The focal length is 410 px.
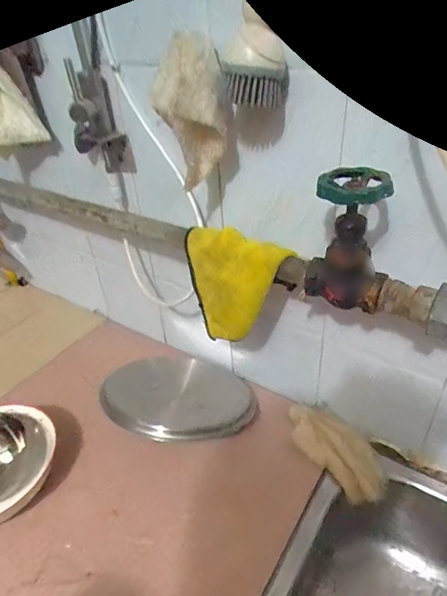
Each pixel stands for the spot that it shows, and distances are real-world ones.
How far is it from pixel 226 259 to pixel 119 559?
364mm

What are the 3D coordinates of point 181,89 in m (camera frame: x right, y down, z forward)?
(-0.039, -0.196, 0.388)

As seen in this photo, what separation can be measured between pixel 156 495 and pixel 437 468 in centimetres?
36.3

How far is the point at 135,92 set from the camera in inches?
20.50

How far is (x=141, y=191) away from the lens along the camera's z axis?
0.59 meters

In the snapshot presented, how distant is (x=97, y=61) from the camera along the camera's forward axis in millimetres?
499

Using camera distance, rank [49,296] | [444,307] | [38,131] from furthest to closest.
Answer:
[49,296], [38,131], [444,307]

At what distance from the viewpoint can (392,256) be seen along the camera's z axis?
41.5 centimetres

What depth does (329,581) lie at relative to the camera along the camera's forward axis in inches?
21.57

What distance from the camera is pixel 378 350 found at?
1.628ft

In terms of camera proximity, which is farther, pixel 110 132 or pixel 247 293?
pixel 110 132

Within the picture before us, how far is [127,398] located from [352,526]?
36.2 centimetres

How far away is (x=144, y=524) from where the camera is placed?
50.2 centimetres

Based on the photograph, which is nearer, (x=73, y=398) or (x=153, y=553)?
(x=153, y=553)

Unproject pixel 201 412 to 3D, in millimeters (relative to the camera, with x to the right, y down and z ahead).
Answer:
(-31, 159, 575)

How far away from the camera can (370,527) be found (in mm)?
570

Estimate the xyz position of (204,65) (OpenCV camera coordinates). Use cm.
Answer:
(-1.8, -21.9, 38.8)

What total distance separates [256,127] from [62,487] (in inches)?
20.08

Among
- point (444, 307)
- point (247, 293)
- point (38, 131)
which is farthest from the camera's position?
point (38, 131)

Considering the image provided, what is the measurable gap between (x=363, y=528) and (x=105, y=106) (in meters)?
0.66

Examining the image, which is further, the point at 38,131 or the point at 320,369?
the point at 38,131

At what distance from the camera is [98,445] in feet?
1.93

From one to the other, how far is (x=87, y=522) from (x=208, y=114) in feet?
1.60
